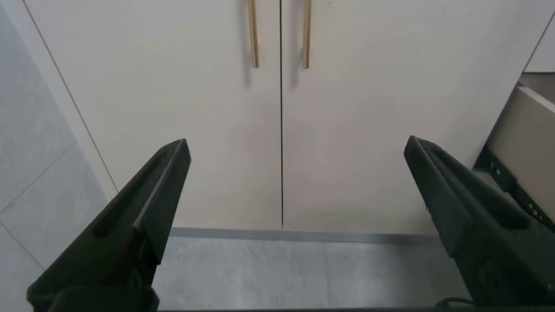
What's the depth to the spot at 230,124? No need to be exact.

About 21 in.

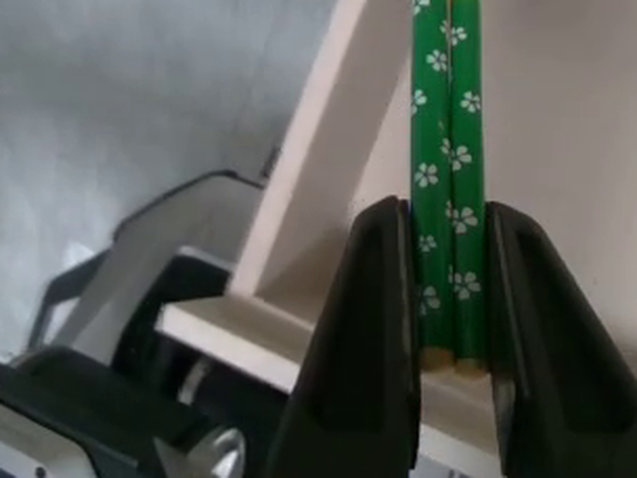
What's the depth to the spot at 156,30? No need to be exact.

About 41 in.

